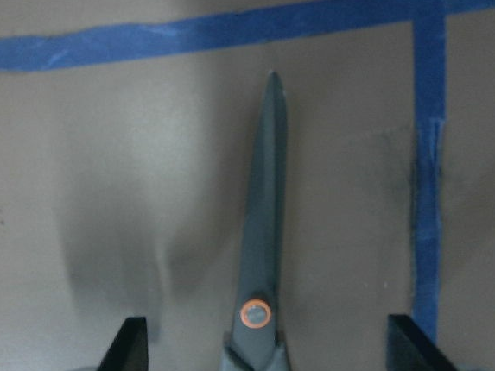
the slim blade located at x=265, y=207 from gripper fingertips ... 54 mm
